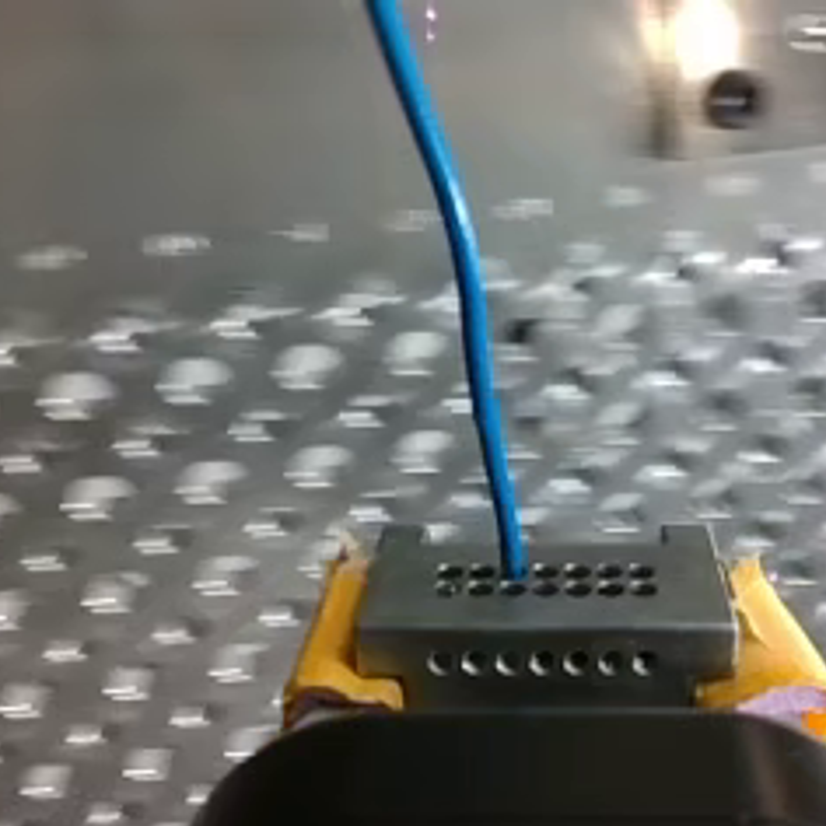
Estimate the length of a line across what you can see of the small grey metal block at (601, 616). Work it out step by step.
Actual size: about 4.0 cm
Edges: (358, 616), (733, 616)
Size in pixels = 733 - 358 = 375 px
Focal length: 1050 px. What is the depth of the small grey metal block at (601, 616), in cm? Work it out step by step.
Distance from the camera = focal length * actual size / size in pixels = 1050 * 4.0 / 375 = 11.2 cm
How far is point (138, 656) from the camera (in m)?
0.208
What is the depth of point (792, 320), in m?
0.208
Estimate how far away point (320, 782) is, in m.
0.074
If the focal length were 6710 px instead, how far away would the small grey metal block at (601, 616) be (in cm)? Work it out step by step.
Distance from the camera = focal length * actual size / size in pixels = 6710 * 4.0 / 375 = 71.6 cm
